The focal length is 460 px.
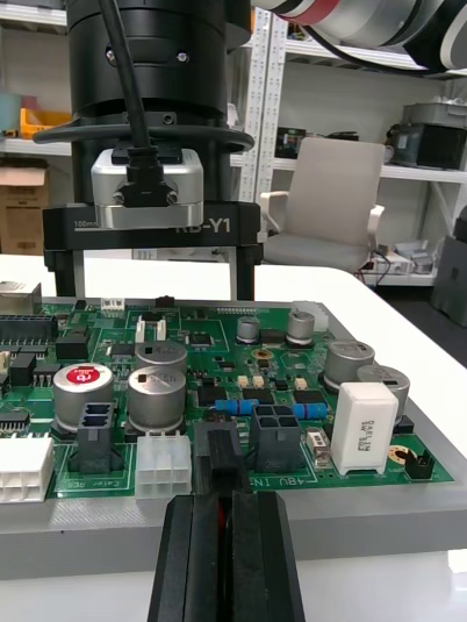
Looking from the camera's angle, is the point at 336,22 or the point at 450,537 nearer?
the point at 450,537

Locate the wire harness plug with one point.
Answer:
[218,447]

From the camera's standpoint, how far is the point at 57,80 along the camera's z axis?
2.552m

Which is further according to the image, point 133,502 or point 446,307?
point 446,307

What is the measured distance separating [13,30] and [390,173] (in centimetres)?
230.2

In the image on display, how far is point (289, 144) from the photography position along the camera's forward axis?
106.45 inches

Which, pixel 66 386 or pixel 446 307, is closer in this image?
pixel 66 386

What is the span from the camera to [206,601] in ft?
0.256

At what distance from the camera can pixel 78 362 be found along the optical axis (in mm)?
192

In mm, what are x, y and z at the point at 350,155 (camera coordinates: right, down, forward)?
(616, -824, 2379)

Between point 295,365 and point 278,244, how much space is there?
2075mm

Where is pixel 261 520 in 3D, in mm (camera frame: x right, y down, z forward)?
(6, 44, 97)

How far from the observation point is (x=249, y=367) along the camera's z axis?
0.195 m

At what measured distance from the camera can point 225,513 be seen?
0.104 metres

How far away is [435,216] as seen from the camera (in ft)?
10.953

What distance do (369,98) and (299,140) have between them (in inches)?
29.90

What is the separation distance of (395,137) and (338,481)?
10.972ft

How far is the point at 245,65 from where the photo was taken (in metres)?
2.577
